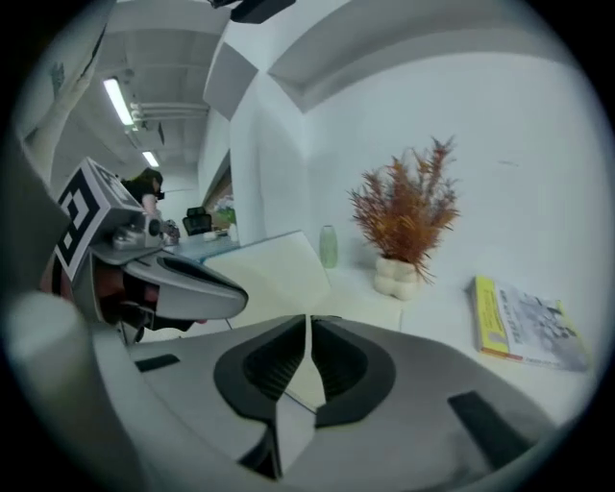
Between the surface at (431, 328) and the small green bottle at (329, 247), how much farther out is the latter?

Approximately 23 cm

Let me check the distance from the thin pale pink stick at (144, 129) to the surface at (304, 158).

I can't spot any thin pale pink stick.

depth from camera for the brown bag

I don't see a brown bag.

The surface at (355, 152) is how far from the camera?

Approximately 36 cm

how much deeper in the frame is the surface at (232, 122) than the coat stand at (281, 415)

This photo doesn't show any coat stand.

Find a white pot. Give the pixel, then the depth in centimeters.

(396, 279), 25 cm

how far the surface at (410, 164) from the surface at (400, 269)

Approximately 24 cm

